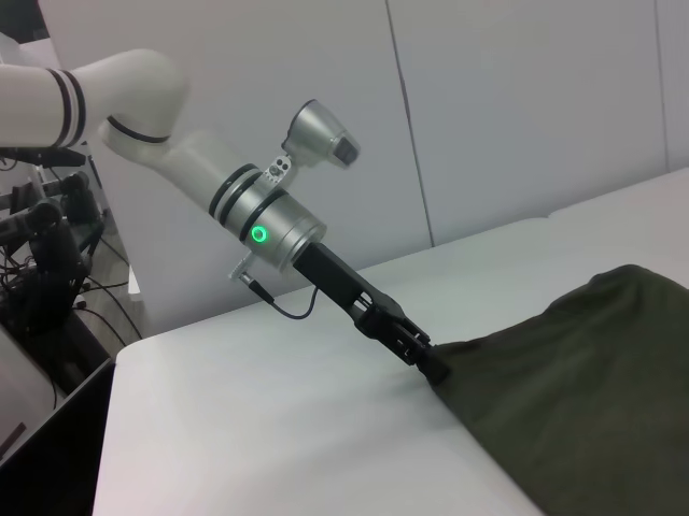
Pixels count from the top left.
The camera sees the plain white table at (269, 430) at a depth of 54 centimetres.
From the lens, the spot at pixel (136, 194) is about 77 centimetres away.
The distance between the camera and the spot at pixel (585, 284) comes out to 66 centimetres.
Between the spot at pixel (70, 104) and the spot at pixel (517, 29), the one more in the foreground is the spot at pixel (70, 104).
The spot at pixel (355, 227) sits 86 centimetres from the camera.
The camera is separated from the spot at pixel (365, 261) by 88 centimetres.
A straight line from the plain white table at (269, 430) to the spot at pixel (585, 284) would be 34 centimetres long.
The range from the camera to the spot at pixel (165, 452) is 55 centimetres.
